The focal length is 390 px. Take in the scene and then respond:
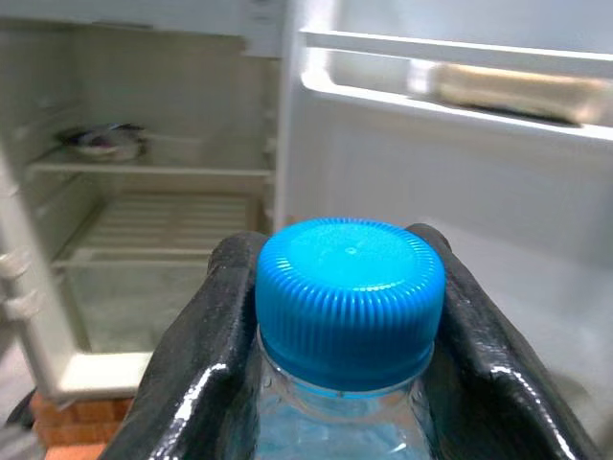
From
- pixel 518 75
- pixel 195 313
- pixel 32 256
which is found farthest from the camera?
pixel 32 256

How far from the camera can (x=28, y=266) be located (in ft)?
2.028

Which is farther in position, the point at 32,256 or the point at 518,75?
the point at 32,256

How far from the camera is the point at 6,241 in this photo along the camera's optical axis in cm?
57.2

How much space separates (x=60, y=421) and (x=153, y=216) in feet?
1.482

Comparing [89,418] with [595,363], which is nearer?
[595,363]

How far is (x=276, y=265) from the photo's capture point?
6.5 centimetres

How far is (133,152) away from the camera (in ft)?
2.129

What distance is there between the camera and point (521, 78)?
0.296 metres

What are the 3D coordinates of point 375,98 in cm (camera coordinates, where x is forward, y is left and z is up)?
(35.9, -6.6, 12.2)

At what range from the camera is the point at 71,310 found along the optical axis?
28.74 inches

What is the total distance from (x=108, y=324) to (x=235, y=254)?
810 mm

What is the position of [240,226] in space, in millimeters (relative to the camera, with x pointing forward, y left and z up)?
(801, 135, 1)

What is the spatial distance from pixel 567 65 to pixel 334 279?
300mm

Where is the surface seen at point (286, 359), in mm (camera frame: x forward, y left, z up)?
(63, 3, -22)

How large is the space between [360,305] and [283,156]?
1.204 ft

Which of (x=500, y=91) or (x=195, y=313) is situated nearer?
(x=195, y=313)

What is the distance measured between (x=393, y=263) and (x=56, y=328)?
2.690ft

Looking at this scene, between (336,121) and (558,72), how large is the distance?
203mm

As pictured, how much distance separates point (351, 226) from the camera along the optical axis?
76mm

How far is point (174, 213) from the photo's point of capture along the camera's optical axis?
2.728 ft

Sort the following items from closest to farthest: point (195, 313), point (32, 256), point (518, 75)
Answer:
point (195, 313), point (518, 75), point (32, 256)

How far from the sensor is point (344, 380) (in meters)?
0.061
